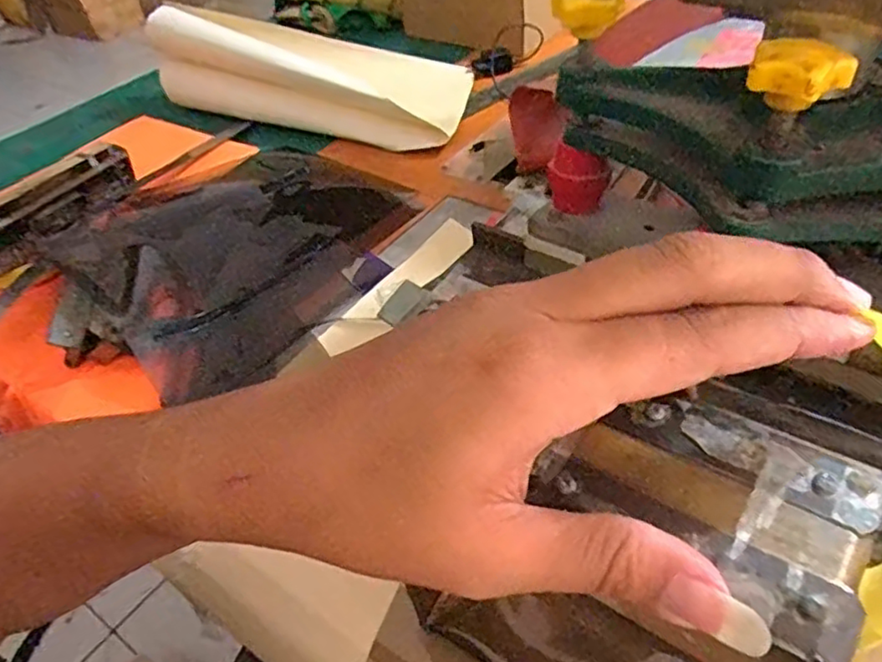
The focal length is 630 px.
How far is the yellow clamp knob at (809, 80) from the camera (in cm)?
24.1
